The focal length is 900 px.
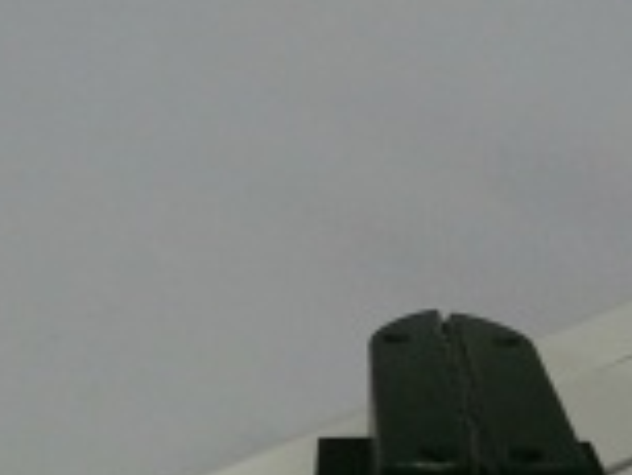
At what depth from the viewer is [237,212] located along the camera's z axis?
0.572ft

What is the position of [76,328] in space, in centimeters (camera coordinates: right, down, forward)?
(-4.1, 1.6, 15.8)

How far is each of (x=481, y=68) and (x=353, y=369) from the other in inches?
3.22

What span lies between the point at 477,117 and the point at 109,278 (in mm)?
81

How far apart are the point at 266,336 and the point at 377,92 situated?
2.57 inches

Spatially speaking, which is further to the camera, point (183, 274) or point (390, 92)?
point (390, 92)

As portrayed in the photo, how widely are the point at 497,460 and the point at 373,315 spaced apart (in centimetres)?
8.4

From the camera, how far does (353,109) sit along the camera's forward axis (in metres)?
0.19

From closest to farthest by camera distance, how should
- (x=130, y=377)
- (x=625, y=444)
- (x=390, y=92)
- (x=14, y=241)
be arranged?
(x=625, y=444) < (x=130, y=377) < (x=14, y=241) < (x=390, y=92)

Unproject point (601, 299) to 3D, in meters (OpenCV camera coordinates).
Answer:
(0.051, 0.011, 0.157)

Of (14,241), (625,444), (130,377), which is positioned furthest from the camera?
(14,241)

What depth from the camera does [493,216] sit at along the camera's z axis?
0.17m

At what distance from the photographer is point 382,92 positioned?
0.638 ft

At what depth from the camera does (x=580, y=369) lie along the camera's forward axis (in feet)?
0.39

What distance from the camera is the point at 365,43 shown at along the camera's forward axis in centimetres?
20.5

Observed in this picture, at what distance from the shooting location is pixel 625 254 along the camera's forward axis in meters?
0.16

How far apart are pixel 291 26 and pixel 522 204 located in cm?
7.1

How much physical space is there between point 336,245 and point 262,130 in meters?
0.04

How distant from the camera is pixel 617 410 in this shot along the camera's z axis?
11.6 centimetres

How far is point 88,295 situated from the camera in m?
0.16

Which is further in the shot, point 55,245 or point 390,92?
point 390,92

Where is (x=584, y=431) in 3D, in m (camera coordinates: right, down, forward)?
(0.035, 0.025, 0.114)
